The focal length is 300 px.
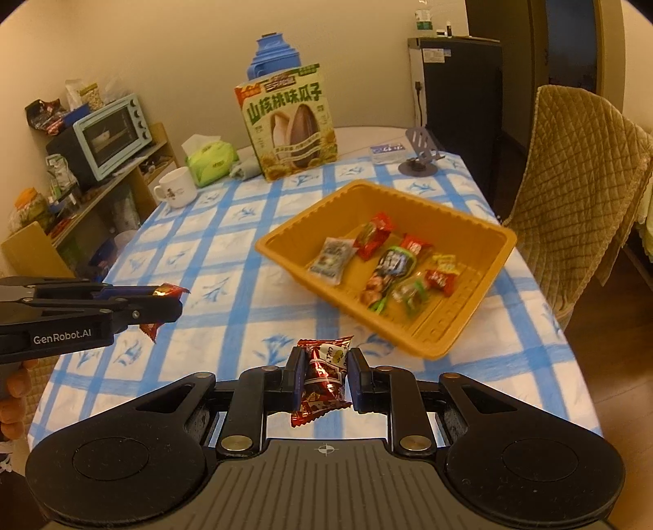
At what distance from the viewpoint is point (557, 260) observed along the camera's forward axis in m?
0.706

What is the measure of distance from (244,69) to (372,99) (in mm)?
581

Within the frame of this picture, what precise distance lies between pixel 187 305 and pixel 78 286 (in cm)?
26.2

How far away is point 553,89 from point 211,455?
984mm

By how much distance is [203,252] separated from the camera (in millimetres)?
523

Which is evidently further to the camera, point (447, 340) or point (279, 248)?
point (279, 248)

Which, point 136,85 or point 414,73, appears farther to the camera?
point 136,85

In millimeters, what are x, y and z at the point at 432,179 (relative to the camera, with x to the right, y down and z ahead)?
(217, -208, 569)

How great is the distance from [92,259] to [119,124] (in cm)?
64.7

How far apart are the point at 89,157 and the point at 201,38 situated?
0.696m

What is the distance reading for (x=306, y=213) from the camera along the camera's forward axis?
1.406 feet

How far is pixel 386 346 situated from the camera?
1.068ft

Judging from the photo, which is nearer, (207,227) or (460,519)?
(460,519)

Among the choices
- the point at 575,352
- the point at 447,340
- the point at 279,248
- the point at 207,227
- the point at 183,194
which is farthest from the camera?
the point at 575,352

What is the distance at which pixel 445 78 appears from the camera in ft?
2.589

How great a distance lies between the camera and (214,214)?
62.4cm

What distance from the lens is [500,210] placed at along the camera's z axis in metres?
1.704

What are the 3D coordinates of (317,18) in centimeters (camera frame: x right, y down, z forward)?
(-3.1, -106.1, 89.2)

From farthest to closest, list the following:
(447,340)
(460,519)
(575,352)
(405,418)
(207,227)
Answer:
(575,352), (207,227), (447,340), (405,418), (460,519)

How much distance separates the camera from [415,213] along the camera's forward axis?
0.415 meters

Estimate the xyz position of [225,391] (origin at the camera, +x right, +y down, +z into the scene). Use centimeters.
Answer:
(-3.1, 3.3, 8.6)

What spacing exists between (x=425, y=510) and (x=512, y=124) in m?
3.201

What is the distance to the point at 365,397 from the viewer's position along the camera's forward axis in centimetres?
9.1
